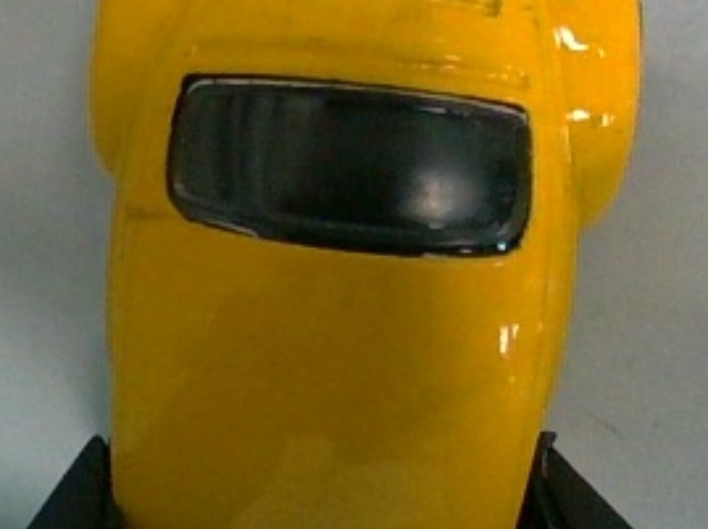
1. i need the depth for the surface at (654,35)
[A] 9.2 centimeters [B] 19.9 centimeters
[A] 9.2 centimeters
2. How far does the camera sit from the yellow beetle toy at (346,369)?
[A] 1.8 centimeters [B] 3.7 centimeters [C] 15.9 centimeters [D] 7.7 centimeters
[D] 7.7 centimeters
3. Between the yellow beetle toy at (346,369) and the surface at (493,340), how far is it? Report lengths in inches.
0.4 inches
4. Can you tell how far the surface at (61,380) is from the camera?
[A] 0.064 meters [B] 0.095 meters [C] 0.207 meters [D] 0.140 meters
[D] 0.140 meters
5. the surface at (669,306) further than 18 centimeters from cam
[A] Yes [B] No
[B] No
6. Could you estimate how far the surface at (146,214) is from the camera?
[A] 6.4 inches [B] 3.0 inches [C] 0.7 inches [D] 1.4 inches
[B] 3.0 inches
